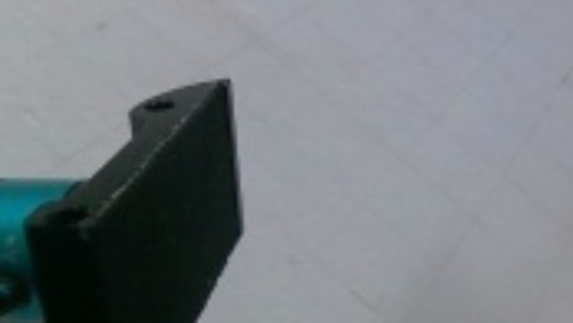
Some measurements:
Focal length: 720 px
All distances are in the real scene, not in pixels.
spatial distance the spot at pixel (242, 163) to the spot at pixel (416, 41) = 7.8cm
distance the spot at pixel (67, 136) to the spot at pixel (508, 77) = 13.1cm
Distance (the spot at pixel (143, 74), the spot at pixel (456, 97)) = 8.7cm
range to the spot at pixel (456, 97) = 20.4cm
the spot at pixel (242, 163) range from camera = 16.5cm
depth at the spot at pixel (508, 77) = 21.8cm
